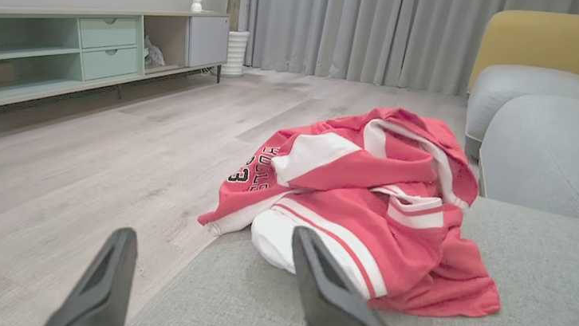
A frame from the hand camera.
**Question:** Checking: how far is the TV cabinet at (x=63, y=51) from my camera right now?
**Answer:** Around 1.726 metres.

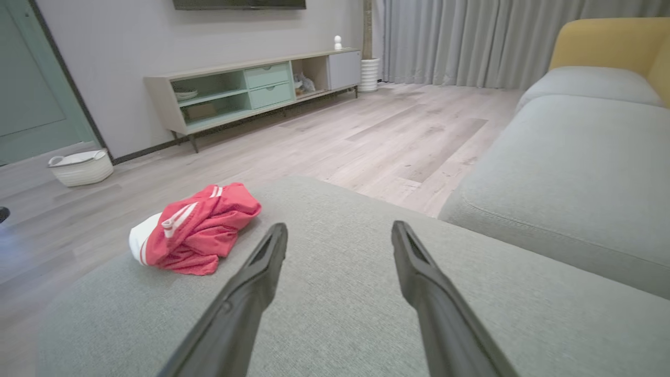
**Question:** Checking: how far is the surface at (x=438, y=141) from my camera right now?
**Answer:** Around 1.690 metres.

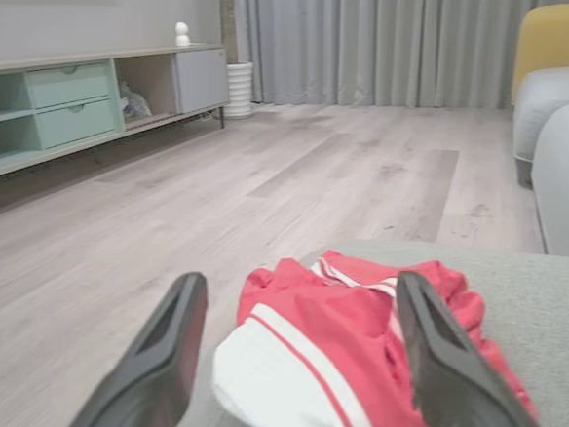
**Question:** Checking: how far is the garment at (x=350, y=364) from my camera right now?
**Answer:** Around 0.238 metres.

